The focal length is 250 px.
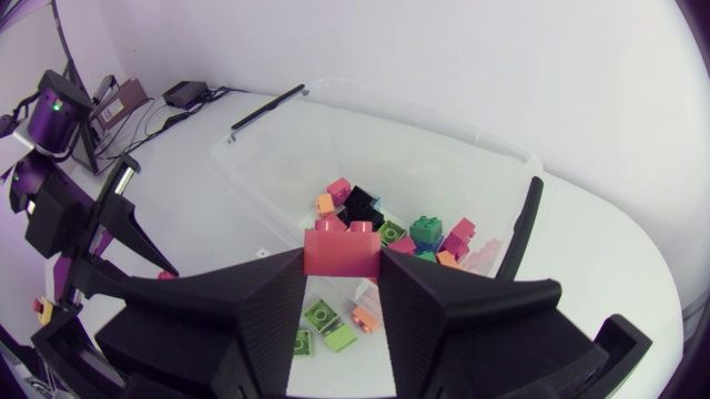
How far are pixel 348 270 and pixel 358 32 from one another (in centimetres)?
47.5

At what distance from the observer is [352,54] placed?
0.477 metres

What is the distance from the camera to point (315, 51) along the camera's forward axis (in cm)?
51.4

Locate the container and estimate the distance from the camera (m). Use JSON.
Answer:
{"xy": [366, 105], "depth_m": 0.293}

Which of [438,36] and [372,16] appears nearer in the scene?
[438,36]

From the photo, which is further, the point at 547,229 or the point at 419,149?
the point at 547,229

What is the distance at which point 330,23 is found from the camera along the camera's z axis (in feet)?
1.453

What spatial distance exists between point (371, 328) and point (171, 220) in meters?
0.421

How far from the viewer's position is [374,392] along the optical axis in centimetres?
21.0

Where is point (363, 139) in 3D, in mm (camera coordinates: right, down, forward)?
(24, -62, 325)

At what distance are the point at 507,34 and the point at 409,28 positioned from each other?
0.567 feet

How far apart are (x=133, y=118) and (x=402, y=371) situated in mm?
1402

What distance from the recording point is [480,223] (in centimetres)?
26.0

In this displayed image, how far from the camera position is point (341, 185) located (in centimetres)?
37.4

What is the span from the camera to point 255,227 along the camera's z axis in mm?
382

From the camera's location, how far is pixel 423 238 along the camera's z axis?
29.6cm

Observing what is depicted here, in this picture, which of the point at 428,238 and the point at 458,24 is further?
the point at 458,24

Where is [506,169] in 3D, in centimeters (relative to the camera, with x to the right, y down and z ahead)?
(15.4, -1.7, 20.6)
